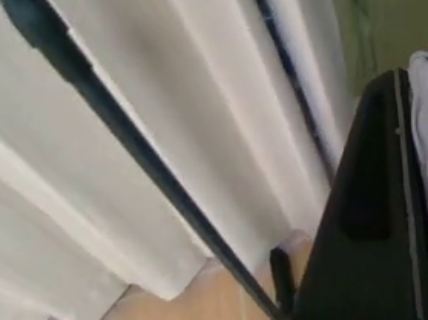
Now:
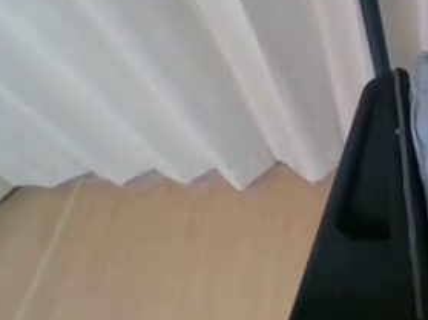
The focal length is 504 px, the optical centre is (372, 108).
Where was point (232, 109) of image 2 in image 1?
[51, 248]
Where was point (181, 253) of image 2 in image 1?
out of view
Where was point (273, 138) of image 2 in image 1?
[113, 266]
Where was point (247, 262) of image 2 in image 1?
out of view
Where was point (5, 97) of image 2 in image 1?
out of view
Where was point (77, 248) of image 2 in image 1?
out of view
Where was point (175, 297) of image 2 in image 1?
out of view
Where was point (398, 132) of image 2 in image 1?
on the gripper
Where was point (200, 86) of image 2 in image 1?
out of view
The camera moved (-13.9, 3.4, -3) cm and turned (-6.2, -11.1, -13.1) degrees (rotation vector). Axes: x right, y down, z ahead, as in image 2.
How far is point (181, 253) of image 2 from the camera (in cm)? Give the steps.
In image 1: out of view, so can't triangulate
Depth by eye ≈ 118.9 cm
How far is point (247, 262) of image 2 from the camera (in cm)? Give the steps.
In image 1: out of view, so can't triangulate
Depth by eye ≈ 114.6 cm
